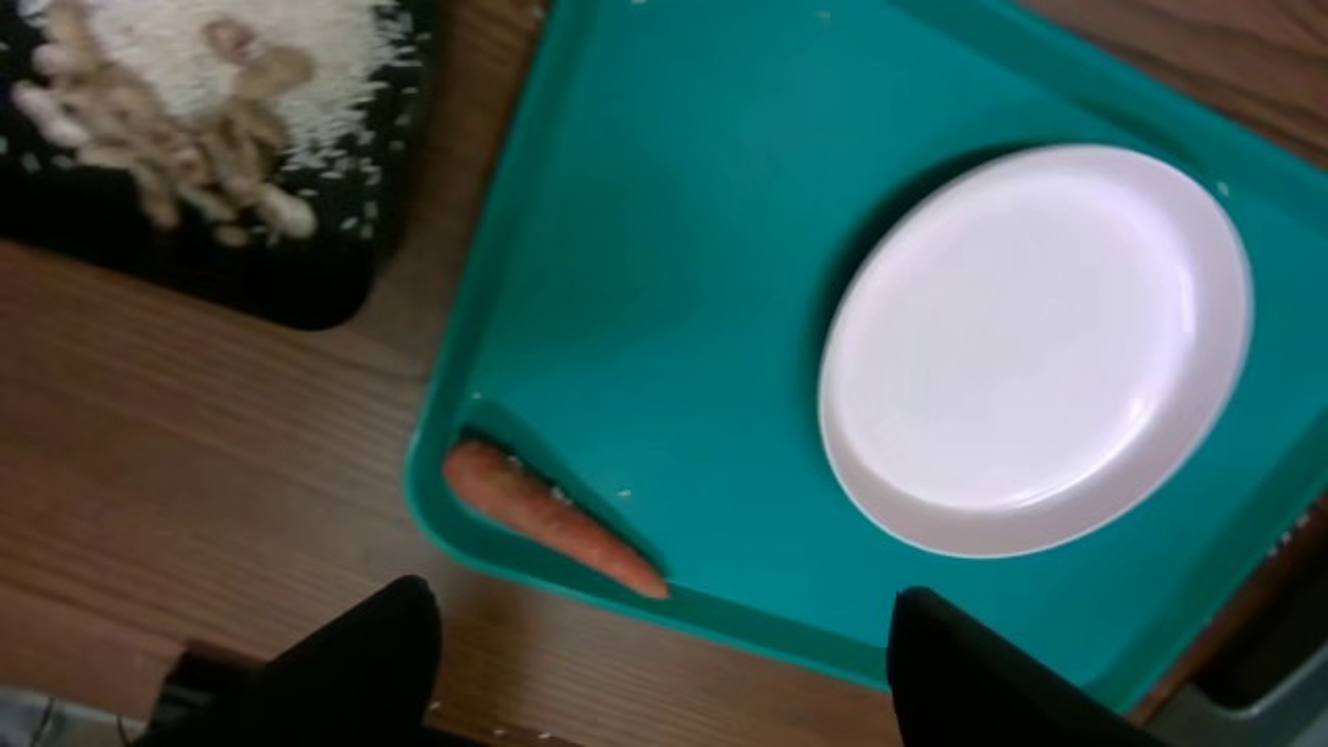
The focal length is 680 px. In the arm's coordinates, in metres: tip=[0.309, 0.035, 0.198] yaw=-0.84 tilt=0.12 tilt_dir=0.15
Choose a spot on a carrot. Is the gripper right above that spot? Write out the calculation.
Carrot: pixel (490, 480)
Spot straight below the gripper: (634, 288)
Offset right in the picture ≈ -0.061 m
Offset up in the picture ≈ -0.076 m
Picture right, in the arm's axes = (cos(yaw), sin(yaw)) = (cos(-0.84), sin(-0.84)) = (0.667, -0.745)
Picture up, in the arm's axes = (-sin(yaw), cos(yaw)) = (0.745, 0.667)
Move = offset right × picture right + offset up × picture up = -0.061 × (0.667, -0.745) + (-0.076) × (0.745, 0.667) = (-0.097, -0.005) m
Target = tip + move = (0.309, 0.035) + (-0.097, -0.005) = (0.212, 0.030) m
Distance to move = √((-0.097)² + (-0.005)²) = 0.097 m
Lined up (within 0.02 m)? 0.097 ≥ 0.02, so no
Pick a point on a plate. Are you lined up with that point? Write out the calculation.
Plate: pixel (1040, 343)
Spot straight below the gripper: (634, 288)
Offset right in the picture ≈ 0.181 m
Offset up in the picture ≈ -0.026 m
Picture right, in the arm's axes = (cos(yaw), sin(yaw)) = (cos(-0.84), sin(-0.84)) = (0.667, -0.745)
Picture up, in the arm's axes = (-sin(yaw), cos(yaw)) = (0.745, 0.667)
Move = offset right × picture right + offset up × picture up = 0.181 × (0.667, -0.745) + (-0.026) × (0.745, 0.667) = (0.101, -0.152) m
Target = tip + move = (0.309, 0.035) + (0.101, -0.152) = (0.410, -0.117) m
Distance to move = √(0.101² + (-0.152)²) = 0.182 m
Lined up (within 0.02 m)? 0.182 ≥ 0.02, so no
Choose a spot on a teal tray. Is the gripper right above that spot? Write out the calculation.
Teal tray: pixel (739, 127)
Spot straight below the gripper: (634, 288)
Offset right in the picture ≈ 0.042 m
Offset up in the picture ≈ 0.063 m
Picture right, in the arm's axes = (cos(yaw), sin(yaw)) = (cos(-0.84), sin(-0.84)) = (0.667, -0.745)
Picture up, in the arm's axes = (-sin(yaw), cos(yaw)) = (0.745, 0.667)
Move = offset right × picture right + offset up × picture up = 0.042 × (0.667, -0.745) + 0.063 × (0.745, 0.667) = (0.075, 0.011) m
Target = tip + move = (0.309, 0.035) + (0.075, 0.011) = (0.384, 0.046) m
Distance to move = √(0.075² + 0.011²) = 0.076 m
Lined up (within 0.02 m)? 0.076 ≥ 0.02, so no
